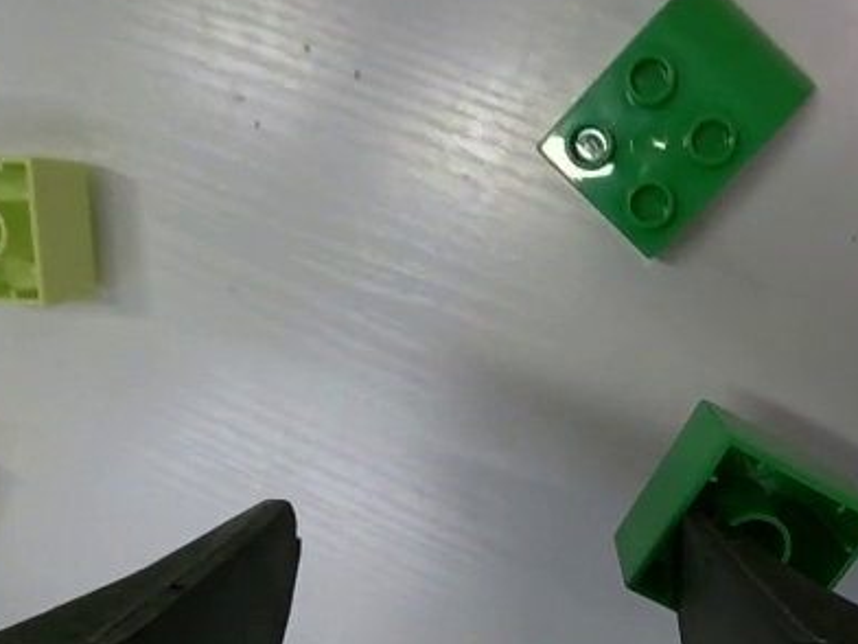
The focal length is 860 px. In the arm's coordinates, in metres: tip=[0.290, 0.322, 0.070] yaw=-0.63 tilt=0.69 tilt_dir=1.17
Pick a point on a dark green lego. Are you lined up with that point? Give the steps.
Dark green lego: at (701, 90)
Spot straight below the gripper: (531, 452)
Error right in the picture ≈ 0.034 m
Error up in the picture ≈ 0.076 m
Picture right, in the arm's axes = (cos(yaw), sin(yaw)) = (cos(-0.63), sin(-0.63)) = (0.808, -0.589)
Picture up, in the arm's axes = (-sin(yaw), cos(yaw)) = (0.589, 0.808)
Move = error right × picture right + error up × picture up = 0.034 × (0.808, -0.589) + 0.076 × (0.589, 0.808) = (0.072, 0.041) m
Goal = tip + move = (0.290, 0.322) + (0.072, 0.041) = (0.362, 0.363) m
Length of the move = √(0.072² + 0.041²) = 0.083 m
Lined up (within 0.02 m)? 0.083 ≥ 0.02, so no
